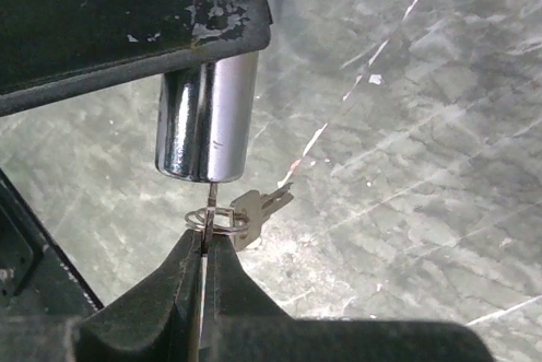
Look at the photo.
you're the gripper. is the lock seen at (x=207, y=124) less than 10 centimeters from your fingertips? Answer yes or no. Yes.
